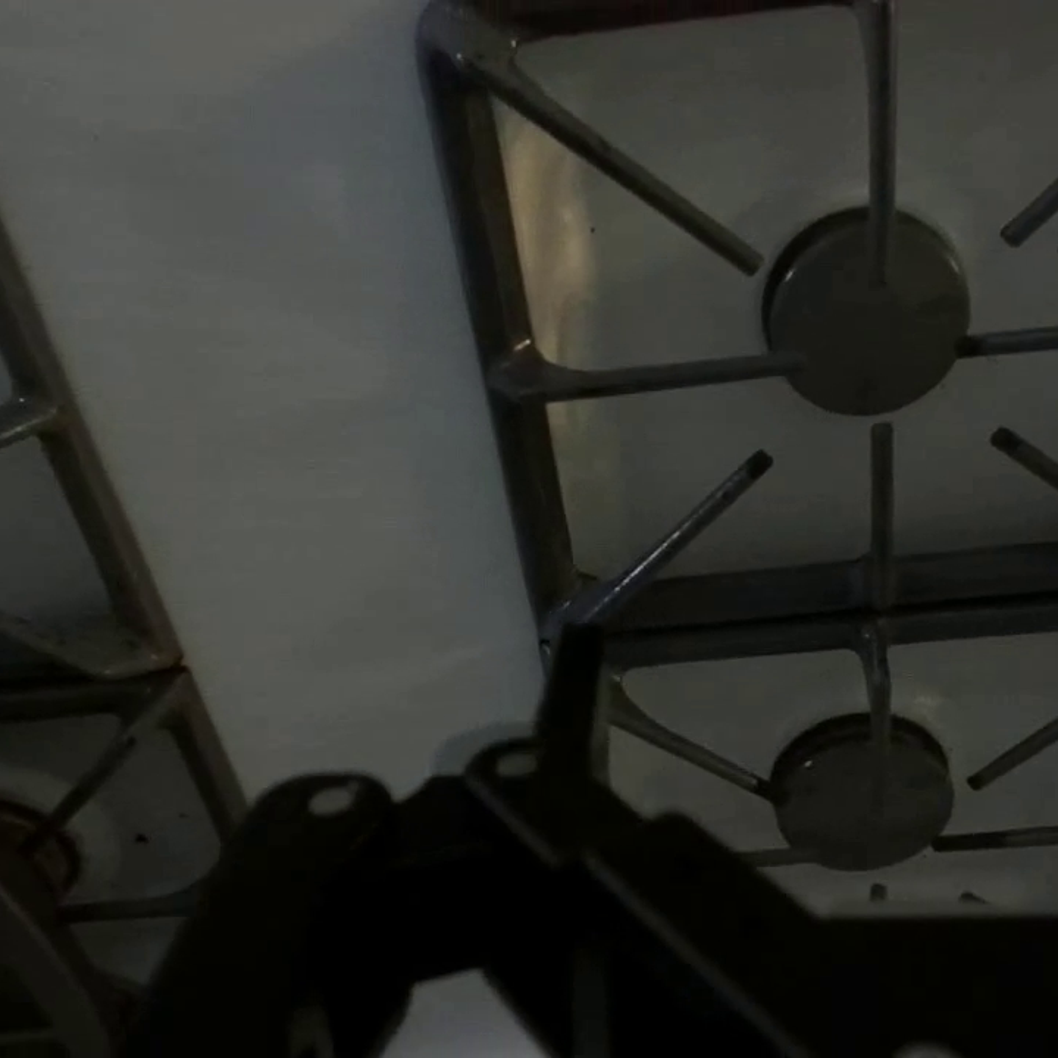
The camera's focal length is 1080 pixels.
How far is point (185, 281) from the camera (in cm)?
35.4
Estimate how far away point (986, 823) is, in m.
0.49
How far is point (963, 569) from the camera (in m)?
0.42
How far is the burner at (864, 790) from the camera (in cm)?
47.2
